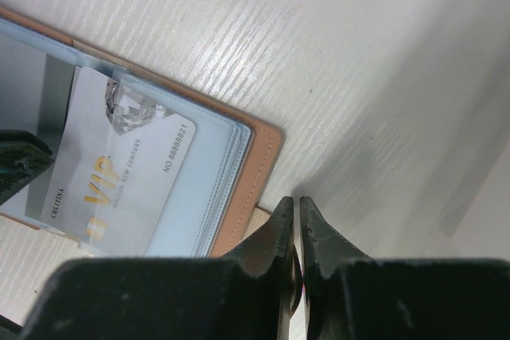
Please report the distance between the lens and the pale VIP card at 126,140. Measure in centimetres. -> Looks like 14.4 cm.
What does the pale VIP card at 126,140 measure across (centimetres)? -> Probably around 5.6 cm.
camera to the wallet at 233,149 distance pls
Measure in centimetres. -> Maybe 14.7 cm.
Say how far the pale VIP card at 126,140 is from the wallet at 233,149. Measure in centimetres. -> Approximately 4.9 cm.
